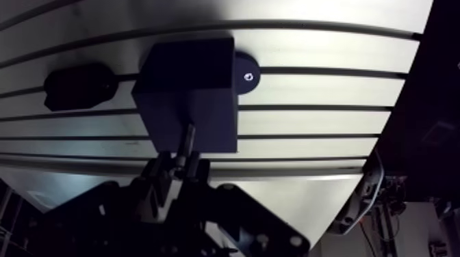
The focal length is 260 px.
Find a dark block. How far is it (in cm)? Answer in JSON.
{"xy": [184, 93], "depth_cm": 18.2}
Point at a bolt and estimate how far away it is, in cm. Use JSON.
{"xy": [248, 76], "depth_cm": 23.8}
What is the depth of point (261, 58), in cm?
23.5
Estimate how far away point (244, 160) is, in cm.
36.8
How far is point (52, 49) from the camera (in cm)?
23.5
